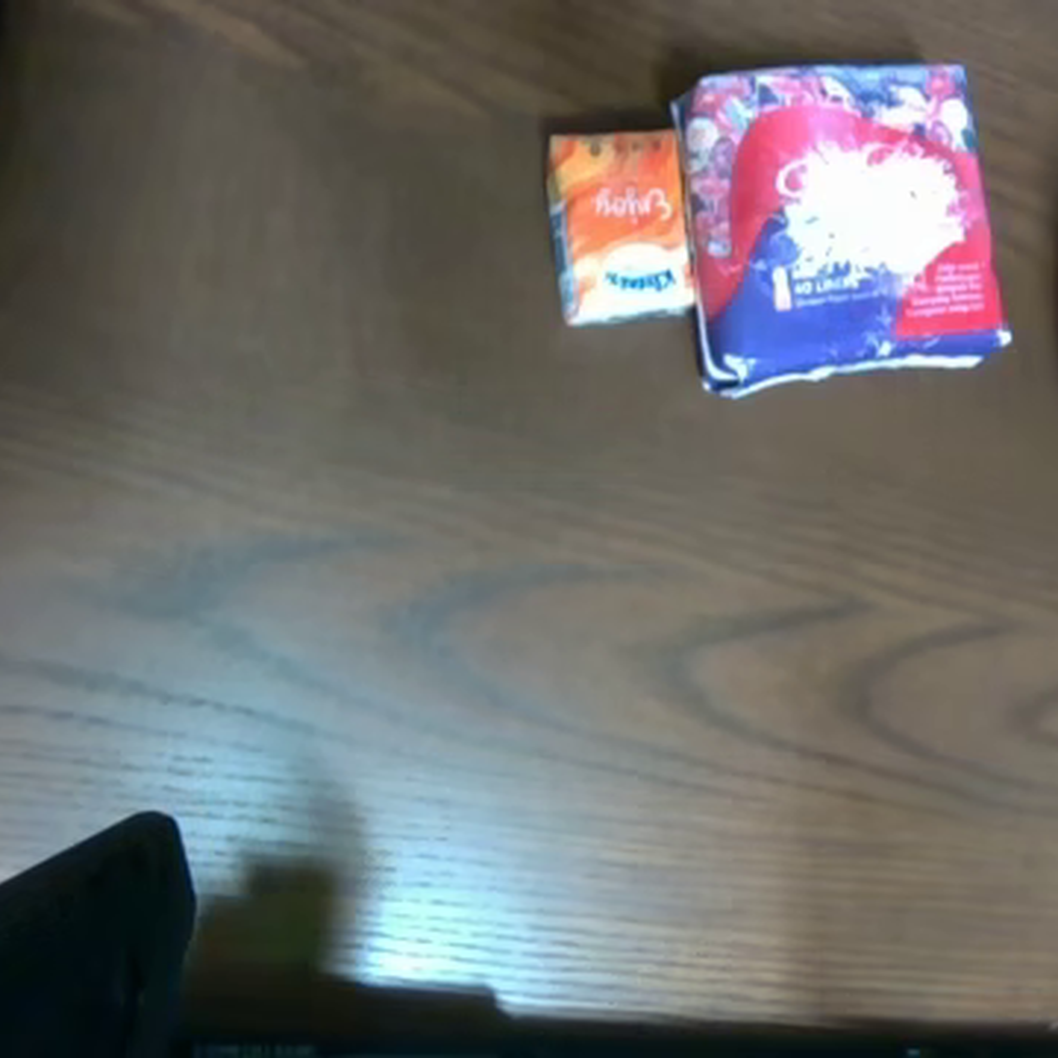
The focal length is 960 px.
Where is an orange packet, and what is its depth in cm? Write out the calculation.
Pixel: (615, 177)
Edge pixels: (609, 136), (629, 317)
Size in pixels = √((629 − 609)² + (317 − 136)²) = 182 px
True size ≈ 7.4 cm
Distance from the camera = focal length × true size / size in pixels = 960 × 7.4 / 182 = 39.0 cm
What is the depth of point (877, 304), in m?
0.393
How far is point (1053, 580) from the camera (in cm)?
48.4
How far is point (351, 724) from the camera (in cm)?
39.9
